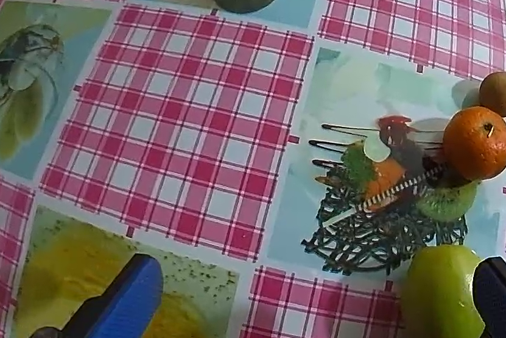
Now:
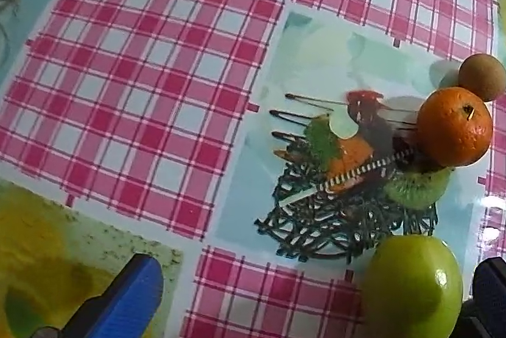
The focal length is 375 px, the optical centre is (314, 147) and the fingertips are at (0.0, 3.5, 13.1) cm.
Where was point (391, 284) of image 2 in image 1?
[424, 292]
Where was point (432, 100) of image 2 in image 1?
[456, 120]
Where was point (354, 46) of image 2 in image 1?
[381, 75]
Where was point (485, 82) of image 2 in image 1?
[503, 99]
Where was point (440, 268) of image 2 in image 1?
[469, 274]
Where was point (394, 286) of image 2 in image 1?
[427, 293]
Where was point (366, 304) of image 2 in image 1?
[404, 310]
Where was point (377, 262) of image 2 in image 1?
[413, 272]
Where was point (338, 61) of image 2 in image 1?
[368, 90]
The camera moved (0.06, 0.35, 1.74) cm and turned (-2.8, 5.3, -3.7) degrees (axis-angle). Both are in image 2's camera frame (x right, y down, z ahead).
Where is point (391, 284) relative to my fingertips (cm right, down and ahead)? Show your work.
Same point in image 1: (424, 292)
Lens distortion: too large to triangulate
Depth ~ 12.2 cm
Right of the camera ~ 2.7 cm
Down from the camera ~ 4.7 cm
From the fingertips = (right, down, depth) - fingertips = (2.7, 4.7, 12.2) - (0.0, 3.5, 13.1) = (2.7, 1.2, -0.9) cm
Between the fingers? maybe
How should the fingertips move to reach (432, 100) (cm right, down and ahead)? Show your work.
Same point in image 1: (456, 120)
Lens distortion: too large to triangulate
Depth ~ 15.8 cm
Right of the camera ~ 5.2 cm
Down from the camera ~ -2.1 cm
From the fingertips = (right, down, depth) - fingertips = (5.2, -2.1, 15.8) - (0.0, 3.5, 13.1) = (5.2, -5.6, 2.7) cm
Between the fingers? no
